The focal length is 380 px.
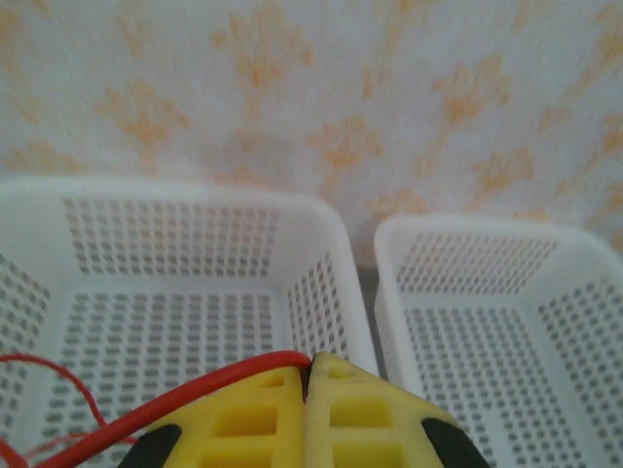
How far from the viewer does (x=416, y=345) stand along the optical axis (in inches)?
14.89

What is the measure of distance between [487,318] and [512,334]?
0.031 metres

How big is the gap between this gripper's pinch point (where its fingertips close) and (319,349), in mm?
209

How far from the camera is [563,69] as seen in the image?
0.247m

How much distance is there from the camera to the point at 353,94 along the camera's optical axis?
0.253 metres

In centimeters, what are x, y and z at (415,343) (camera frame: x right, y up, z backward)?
(10.8, -10.8, -37.9)

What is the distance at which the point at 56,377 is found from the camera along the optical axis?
289 mm

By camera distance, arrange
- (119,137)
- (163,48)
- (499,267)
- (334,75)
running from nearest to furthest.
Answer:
(163,48) → (334,75) → (119,137) → (499,267)

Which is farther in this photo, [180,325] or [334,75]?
[180,325]

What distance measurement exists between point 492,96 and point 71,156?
0.993 feet

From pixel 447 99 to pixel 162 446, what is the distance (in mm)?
266

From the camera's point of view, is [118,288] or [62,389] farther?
[118,288]

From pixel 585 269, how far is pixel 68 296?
49.2cm

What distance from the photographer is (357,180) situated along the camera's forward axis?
0.320 m

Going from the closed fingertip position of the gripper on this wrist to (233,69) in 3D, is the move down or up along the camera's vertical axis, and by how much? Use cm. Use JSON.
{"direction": "up", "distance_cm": 13.6}

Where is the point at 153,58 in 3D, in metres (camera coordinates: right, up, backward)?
(-0.091, 0.104, -0.225)

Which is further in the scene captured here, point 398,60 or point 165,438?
point 398,60

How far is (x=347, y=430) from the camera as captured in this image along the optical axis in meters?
0.060

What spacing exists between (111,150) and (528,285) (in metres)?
0.434

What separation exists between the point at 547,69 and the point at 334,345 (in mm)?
234

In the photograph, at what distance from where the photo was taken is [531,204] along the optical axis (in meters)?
0.360

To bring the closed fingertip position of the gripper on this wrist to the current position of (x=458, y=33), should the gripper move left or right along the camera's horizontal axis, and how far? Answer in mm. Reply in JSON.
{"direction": "right", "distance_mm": 88}

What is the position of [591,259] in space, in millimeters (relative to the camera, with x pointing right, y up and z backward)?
(288, -25, -383)

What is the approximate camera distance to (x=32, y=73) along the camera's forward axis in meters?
0.228

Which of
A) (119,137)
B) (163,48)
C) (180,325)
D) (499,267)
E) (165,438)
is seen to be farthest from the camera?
(499,267)

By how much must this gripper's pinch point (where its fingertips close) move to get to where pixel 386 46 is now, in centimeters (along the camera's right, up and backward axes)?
(4.7, 14.7, -13.4)

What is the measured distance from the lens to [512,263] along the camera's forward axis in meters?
0.399
